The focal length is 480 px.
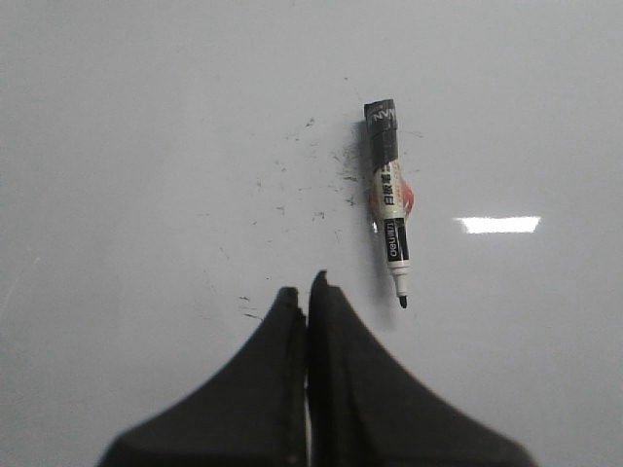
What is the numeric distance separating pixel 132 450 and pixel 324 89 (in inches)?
13.37

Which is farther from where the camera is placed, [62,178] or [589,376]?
[62,178]

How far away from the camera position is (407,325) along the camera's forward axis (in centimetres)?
34.1

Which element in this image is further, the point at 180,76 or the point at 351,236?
the point at 180,76

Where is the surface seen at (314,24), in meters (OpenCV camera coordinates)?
(0.002, -0.146, 0.374)

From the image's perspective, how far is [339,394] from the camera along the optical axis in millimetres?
79

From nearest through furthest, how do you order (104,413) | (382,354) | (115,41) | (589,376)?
(382,354)
(589,376)
(104,413)
(115,41)

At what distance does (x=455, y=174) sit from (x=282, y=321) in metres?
0.27

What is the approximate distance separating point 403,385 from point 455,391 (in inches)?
11.21

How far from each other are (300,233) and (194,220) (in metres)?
0.08

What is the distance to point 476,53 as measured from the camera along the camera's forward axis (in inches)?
14.18

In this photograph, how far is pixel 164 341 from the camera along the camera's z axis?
35.9cm

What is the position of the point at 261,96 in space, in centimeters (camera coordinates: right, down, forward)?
(-4.0, -9.0, 37.3)

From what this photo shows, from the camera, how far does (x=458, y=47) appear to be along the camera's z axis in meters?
0.36

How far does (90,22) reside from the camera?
1.279 ft

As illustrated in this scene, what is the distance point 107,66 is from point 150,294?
0.19 m

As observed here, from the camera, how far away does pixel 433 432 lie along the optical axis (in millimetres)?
63

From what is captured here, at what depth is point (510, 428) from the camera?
1.072 feet

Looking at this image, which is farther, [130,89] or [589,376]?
[130,89]

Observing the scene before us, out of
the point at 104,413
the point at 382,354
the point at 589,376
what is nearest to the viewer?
the point at 382,354

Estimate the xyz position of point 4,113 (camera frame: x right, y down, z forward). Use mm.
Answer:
(-252, -81, 394)

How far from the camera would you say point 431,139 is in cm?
35.6
